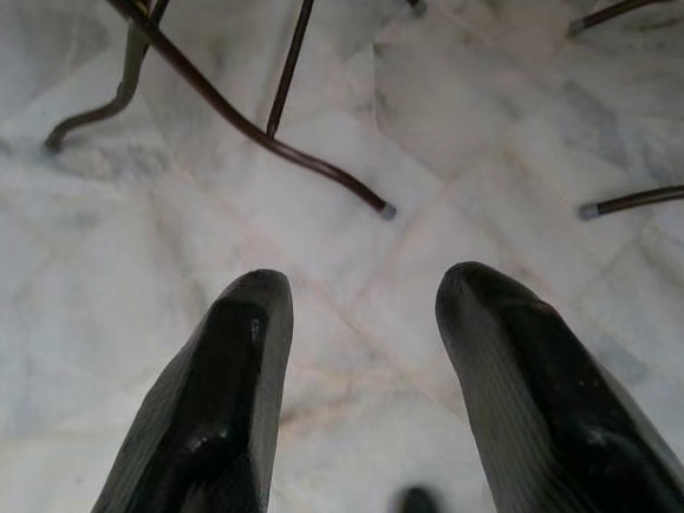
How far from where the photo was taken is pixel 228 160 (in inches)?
34.26

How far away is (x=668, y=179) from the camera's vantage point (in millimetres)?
849

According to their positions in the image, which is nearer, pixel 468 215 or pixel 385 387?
pixel 385 387

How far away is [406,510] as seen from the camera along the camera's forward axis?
0.659 metres

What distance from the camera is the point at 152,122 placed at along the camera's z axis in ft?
2.963

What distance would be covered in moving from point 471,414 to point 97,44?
1131mm

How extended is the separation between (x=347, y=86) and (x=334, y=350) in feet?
1.645

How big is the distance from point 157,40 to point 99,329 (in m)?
0.460

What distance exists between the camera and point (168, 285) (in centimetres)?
79.2

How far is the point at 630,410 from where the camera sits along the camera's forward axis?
6.2cm

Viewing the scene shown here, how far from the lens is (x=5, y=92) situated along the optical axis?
0.935 m

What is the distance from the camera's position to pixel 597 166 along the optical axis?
858 millimetres

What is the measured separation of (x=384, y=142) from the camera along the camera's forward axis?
87.6 centimetres

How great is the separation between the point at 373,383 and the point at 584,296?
37.4cm

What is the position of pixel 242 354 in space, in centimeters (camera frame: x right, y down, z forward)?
(-1.3, 1.3, 6.5)

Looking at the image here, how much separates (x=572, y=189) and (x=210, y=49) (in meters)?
0.741

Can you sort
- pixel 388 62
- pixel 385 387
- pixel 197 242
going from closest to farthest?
pixel 385 387 < pixel 197 242 < pixel 388 62

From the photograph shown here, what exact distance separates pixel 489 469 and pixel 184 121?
930 millimetres

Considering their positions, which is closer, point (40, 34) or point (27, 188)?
point (27, 188)

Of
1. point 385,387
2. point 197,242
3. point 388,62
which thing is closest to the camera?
point 385,387

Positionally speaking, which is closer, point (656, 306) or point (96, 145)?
point (656, 306)

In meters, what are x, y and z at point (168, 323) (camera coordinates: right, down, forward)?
(-0.279, 0.107, 0.768)

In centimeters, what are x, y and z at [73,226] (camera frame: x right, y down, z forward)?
(-47.2, -5.3, 83.6)
